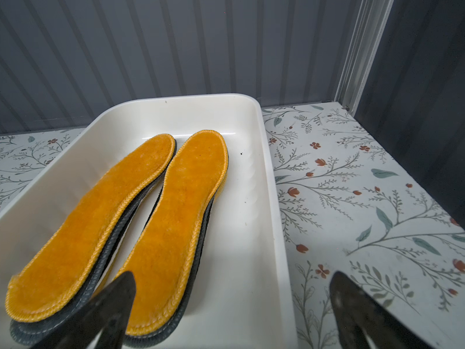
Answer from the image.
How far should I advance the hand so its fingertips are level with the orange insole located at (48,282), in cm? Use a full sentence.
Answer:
The fingertips would draw even with the orange insole located at (48,282) after a forward move of 4.3 centimeters.
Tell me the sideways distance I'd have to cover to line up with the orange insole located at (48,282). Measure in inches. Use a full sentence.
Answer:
The side-to-side move that centers the gripper on the orange insole located at (48,282) is 6.1 inches to the left.
